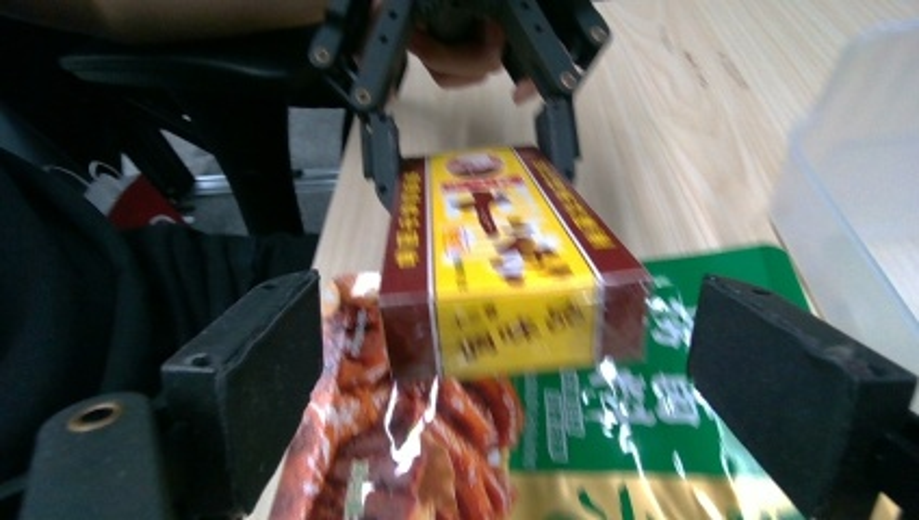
Query: From this photo, how wide is the box near (x=514, y=287)? Use a full sentence.
Result: The physical width of the box near (x=514, y=287) comes out to 6 cm.
Query: The box near (x=514, y=287) is how far from the camera? Use a full sentence.
Result: From the viewpoint of this photo, the box near (x=514, y=287) is 11 cm away.
